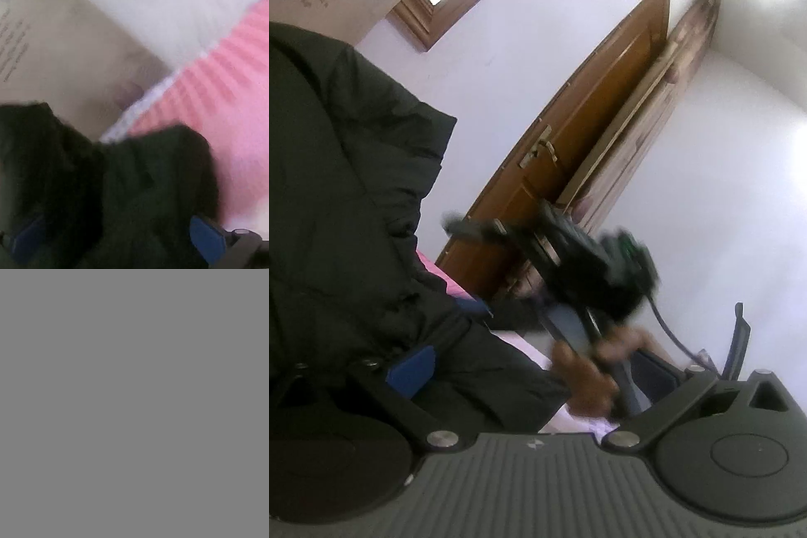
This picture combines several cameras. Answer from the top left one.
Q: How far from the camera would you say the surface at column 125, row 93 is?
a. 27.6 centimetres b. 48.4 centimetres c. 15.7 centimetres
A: b. 48.4 centimetres
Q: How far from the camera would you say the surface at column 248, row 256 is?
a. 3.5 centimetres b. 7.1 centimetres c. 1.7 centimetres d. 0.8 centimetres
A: b. 7.1 centimetres
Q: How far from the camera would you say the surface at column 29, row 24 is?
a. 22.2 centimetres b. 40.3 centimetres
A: b. 40.3 centimetres
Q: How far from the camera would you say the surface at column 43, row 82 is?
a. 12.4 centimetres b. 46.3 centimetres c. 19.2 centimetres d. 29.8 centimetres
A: b. 46.3 centimetres
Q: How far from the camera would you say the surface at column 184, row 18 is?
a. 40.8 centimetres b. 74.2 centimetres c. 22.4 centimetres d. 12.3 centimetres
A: a. 40.8 centimetres
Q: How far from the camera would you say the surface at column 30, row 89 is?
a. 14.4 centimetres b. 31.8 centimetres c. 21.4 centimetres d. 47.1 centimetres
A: d. 47.1 centimetres
